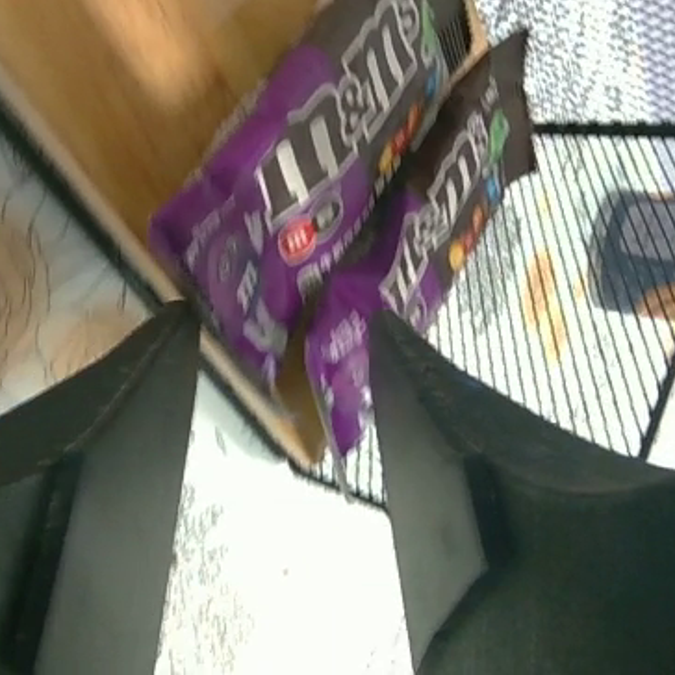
Pulling the small purple packet located at (477, 147) to centre it in the picture: is the trailing edge its left or right side?
Options: right | left
right
To help a person at the camera spot the small purple packet located at (477, 147), should I tell them it's right or left of the purple-brown packet located at (258, 225)?
Options: left | right
right
